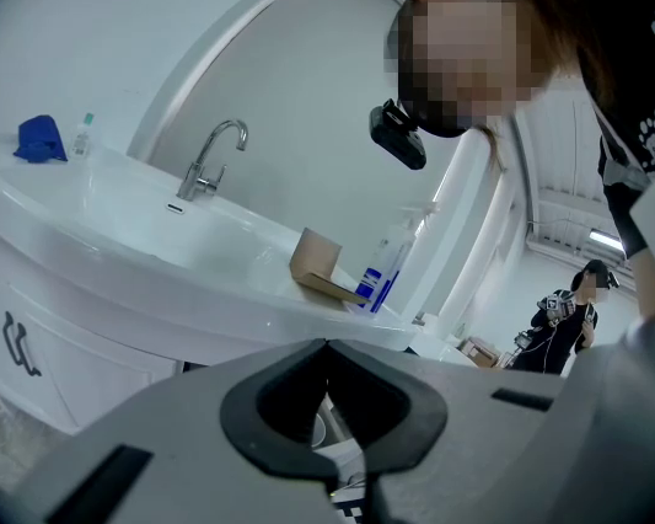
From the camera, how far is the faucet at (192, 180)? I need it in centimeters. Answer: approximately 42.6 centimeters
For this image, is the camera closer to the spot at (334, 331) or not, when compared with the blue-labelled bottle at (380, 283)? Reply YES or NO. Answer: YES
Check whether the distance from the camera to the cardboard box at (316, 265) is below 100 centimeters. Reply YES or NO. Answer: YES
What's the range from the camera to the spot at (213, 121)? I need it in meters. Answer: approximately 0.547 meters
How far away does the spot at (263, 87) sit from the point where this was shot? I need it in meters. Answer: approximately 0.568 meters
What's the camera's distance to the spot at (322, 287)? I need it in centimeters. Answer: approximately 30.6 centimeters
